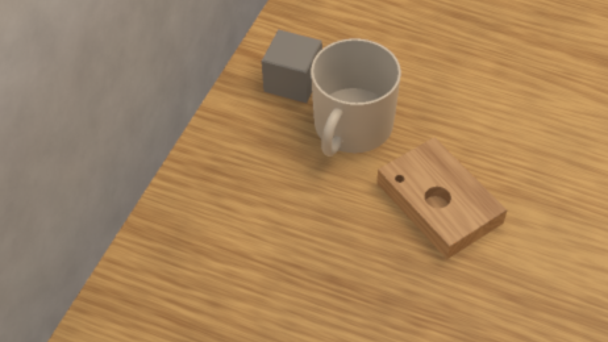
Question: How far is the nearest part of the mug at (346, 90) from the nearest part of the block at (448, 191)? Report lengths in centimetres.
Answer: 3

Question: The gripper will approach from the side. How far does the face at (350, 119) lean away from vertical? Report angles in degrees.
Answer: 2

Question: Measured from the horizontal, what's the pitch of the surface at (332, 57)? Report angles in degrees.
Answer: 89

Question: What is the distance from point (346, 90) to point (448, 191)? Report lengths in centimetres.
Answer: 17

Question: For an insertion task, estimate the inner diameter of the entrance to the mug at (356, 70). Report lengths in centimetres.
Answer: 8

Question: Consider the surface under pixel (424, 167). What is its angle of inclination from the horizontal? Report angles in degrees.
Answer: 0

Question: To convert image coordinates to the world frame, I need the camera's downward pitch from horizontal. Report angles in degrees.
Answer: 53

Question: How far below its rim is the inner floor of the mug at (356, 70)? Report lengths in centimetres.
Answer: 7

